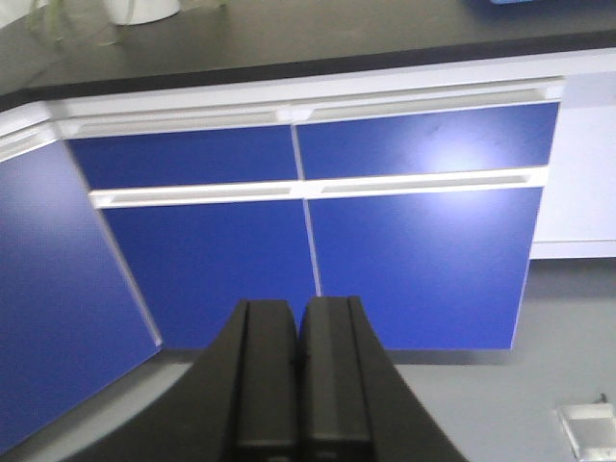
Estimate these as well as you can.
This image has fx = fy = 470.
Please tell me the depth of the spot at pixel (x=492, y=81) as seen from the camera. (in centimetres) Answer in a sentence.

The depth is 66.7cm.

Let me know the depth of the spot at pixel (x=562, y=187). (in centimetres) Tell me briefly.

Estimated at 115.1cm.

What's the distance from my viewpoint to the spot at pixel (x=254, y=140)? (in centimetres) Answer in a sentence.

It's roughly 77.5cm from the lens.

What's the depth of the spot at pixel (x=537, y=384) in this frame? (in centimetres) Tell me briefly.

Looks like 103.9cm.

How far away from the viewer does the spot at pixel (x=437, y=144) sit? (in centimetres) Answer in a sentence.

It's 74.4cm away.

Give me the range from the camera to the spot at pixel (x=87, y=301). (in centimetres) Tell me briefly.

Depth: 96.5cm.

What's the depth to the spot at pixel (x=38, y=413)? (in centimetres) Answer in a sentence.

I'd estimate 98.8cm.

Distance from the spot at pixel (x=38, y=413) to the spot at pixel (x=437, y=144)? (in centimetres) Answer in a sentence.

That's roughly 95.0cm.

